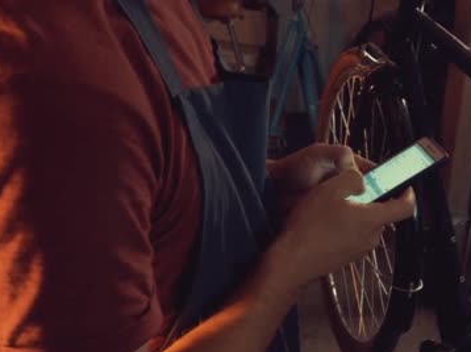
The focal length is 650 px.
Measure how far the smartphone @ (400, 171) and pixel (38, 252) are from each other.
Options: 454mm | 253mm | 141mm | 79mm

454mm

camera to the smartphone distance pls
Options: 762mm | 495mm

762mm

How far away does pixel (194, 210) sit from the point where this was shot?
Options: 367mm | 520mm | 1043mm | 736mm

520mm

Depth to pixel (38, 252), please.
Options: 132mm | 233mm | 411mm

411mm

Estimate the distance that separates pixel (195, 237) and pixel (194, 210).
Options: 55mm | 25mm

25mm

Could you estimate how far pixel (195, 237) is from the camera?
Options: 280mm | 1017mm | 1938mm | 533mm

533mm

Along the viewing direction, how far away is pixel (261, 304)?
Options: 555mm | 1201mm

555mm

